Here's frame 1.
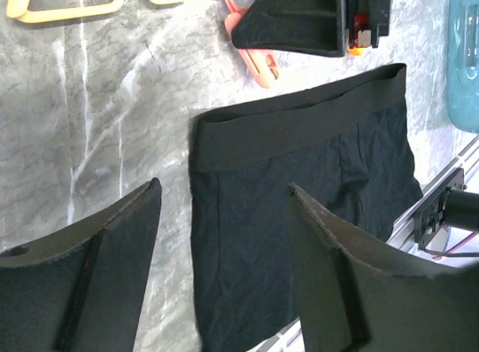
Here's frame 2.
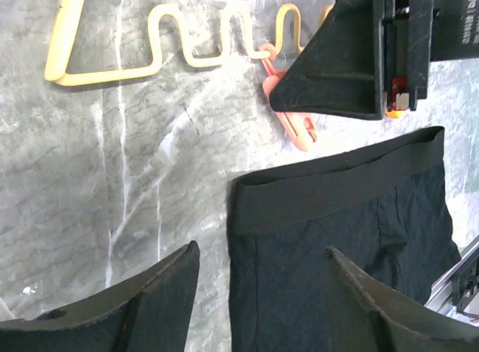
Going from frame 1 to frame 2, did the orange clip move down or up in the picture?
down

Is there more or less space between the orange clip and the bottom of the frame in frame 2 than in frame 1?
less

